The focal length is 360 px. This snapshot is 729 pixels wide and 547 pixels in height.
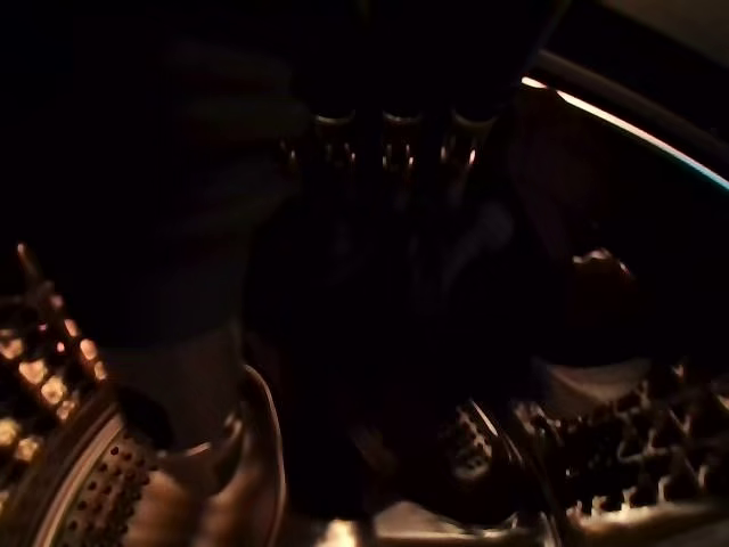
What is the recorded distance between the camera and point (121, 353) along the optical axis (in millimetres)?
75

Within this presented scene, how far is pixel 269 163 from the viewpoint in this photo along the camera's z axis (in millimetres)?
65

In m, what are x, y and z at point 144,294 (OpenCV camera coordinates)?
(-0.038, 0.001, 0.067)

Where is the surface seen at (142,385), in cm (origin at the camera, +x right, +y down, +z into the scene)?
(-4.5, 2.1, 7.9)

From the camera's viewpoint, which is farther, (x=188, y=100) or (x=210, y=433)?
(x=210, y=433)

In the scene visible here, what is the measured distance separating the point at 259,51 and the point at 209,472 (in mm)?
97

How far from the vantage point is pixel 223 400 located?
87mm

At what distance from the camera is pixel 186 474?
9.5 centimetres

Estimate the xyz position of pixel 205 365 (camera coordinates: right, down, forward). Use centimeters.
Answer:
(-3.2, 1.7, 8.0)

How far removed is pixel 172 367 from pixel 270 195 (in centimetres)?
4.3

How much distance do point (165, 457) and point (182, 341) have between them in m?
0.037

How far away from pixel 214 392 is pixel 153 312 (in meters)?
0.025

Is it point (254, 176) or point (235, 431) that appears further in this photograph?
point (235, 431)

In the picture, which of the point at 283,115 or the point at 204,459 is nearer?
the point at 283,115

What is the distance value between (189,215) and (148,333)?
0.089 feet

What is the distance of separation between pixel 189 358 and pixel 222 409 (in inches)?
0.72

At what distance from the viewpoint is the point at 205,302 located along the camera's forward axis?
0.072m

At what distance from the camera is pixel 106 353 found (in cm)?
7.3

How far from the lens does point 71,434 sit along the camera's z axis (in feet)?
0.484

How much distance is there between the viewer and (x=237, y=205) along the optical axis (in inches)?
2.55

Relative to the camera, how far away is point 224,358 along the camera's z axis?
0.269 feet
